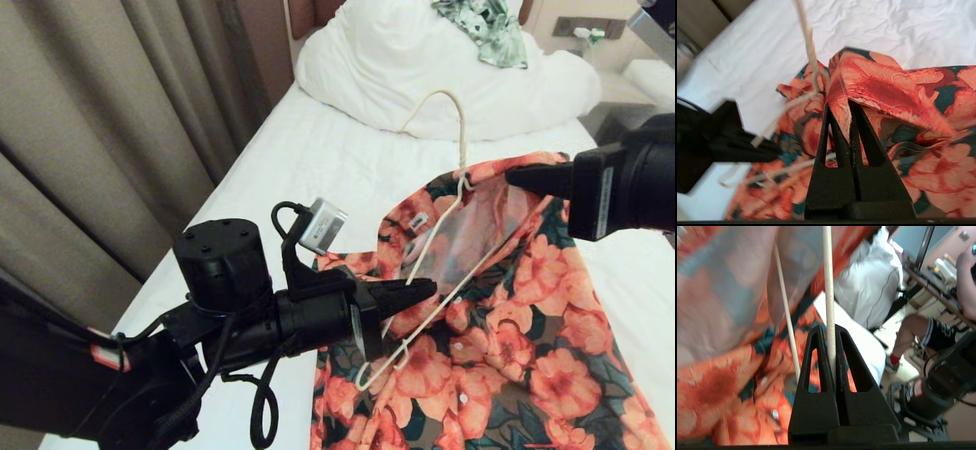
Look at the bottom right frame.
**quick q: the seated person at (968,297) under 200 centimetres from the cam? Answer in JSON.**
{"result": true}

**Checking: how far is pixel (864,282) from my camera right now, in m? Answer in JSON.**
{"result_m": 1.228}

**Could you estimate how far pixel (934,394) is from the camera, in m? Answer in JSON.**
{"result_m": 0.467}

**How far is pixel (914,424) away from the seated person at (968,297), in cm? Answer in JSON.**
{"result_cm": 83.7}

